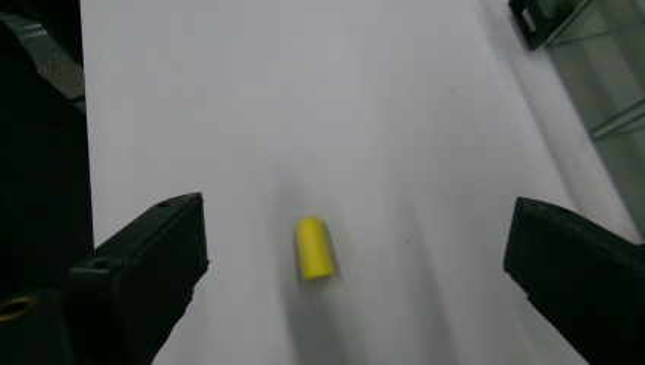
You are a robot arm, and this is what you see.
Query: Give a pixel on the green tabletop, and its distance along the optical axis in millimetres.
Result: I'd need a view that shows the green tabletop, and this one doesn't.
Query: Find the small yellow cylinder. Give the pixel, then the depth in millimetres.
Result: [315, 248], 126mm
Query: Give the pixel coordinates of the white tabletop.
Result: [305, 92]
